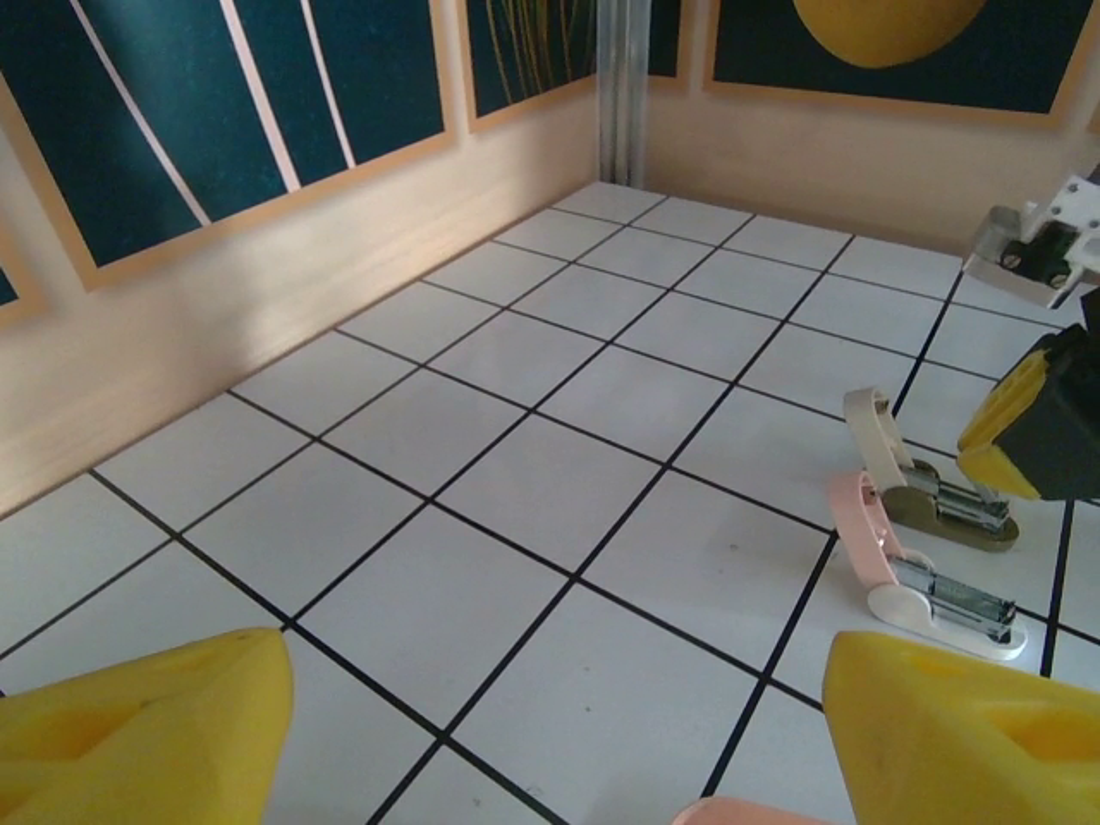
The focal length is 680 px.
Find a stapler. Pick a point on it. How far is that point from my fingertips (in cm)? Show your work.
Where the fingertips would meet: at (556, 663), depth: about 9.4 cm
Stapler: at (911, 597), depth: about 30.2 cm
Ahead = object depth - fingertip depth = 30.2 - 9.4 = 20.8 cm
Right of the fingertips: about 16.2 cm
Down from the fingertips: about 4.7 cm
Straight-line distance = sqrt(ahead^2 + right^2 + down^2) = sqrt(20.8^2 + 16.2^2 + 4.7^2) = 26.8 cm
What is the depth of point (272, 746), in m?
0.089
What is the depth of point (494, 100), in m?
0.628
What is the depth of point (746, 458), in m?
0.411
